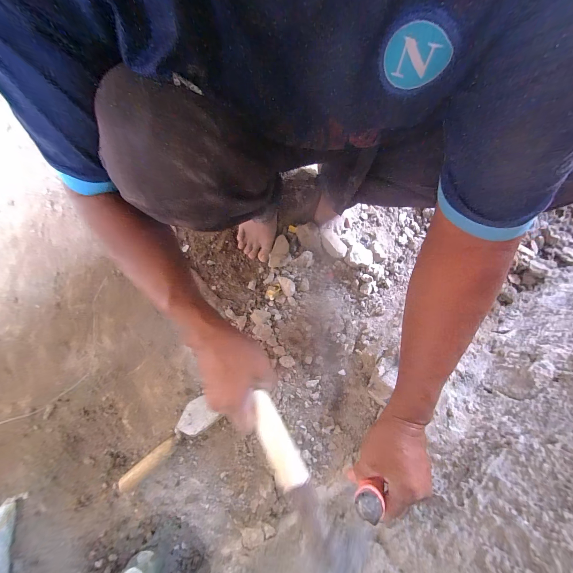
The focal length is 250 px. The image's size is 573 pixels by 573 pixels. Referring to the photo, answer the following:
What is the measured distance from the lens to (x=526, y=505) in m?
0.256

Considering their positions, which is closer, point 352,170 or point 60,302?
point 352,170

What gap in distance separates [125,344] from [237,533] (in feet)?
1.420

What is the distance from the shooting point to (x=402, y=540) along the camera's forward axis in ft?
0.986

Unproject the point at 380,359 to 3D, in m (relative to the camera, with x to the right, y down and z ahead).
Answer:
(0.188, 0.146, 0.492)

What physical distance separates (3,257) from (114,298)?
0.965 ft

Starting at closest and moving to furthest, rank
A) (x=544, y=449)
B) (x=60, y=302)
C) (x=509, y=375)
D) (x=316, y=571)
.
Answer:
1. (x=544, y=449)
2. (x=316, y=571)
3. (x=509, y=375)
4. (x=60, y=302)

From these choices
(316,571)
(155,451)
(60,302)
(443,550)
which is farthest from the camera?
(60,302)

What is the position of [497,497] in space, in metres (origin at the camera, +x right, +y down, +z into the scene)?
(0.240, 0.239, 0.279)

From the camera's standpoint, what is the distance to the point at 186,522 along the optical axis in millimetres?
464

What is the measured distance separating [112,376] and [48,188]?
51.6 cm

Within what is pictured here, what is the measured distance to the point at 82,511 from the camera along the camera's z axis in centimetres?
48.4

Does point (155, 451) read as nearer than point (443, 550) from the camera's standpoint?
No

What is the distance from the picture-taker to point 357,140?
318 mm

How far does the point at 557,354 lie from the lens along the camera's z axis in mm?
407

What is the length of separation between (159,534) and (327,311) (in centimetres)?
54.5

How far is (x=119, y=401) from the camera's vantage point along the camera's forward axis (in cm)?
52.8

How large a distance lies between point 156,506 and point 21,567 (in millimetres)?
243

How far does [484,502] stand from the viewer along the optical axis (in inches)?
11.11

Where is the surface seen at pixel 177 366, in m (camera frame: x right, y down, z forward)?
(-0.245, 0.178, 0.550)

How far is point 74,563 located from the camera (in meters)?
0.454

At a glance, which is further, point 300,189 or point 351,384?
point 300,189

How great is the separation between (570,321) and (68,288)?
3.490 feet
